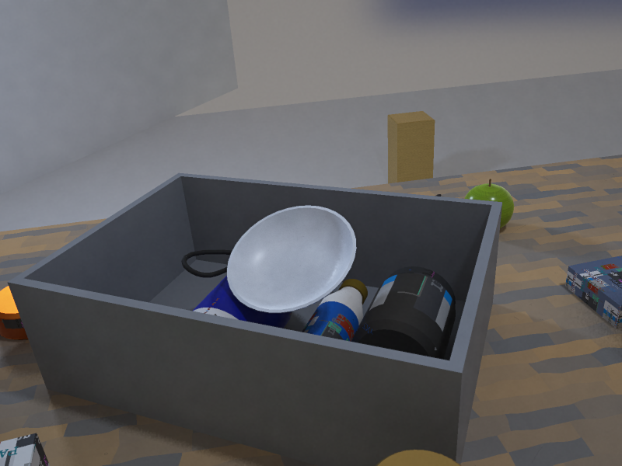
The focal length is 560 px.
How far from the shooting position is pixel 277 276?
1.741 feet

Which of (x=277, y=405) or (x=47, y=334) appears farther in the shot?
(x=47, y=334)

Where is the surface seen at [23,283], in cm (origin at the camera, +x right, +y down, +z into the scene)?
(-24.4, 4.3, 47.7)

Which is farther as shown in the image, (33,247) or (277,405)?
(33,247)

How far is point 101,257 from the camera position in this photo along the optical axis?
571 mm

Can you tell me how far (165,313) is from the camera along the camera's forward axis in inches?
16.63

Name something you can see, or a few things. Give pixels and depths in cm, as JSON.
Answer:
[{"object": "bowl", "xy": [291, 259], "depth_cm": 54.0}, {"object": "jar", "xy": [410, 314], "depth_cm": 46.9}]

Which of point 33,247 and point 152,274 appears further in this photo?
point 33,247

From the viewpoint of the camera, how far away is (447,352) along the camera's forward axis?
0.54m

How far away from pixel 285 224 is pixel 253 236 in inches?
1.35

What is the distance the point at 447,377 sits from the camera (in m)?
0.35

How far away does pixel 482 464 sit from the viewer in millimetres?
426

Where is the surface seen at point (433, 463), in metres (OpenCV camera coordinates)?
(0.066, 0.124, 0.303)

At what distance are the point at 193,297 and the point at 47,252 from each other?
27.5 cm

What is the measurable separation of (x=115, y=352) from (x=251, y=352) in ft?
0.45

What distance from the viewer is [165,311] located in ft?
1.40

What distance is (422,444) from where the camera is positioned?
1.258ft

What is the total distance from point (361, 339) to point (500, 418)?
13.1 cm
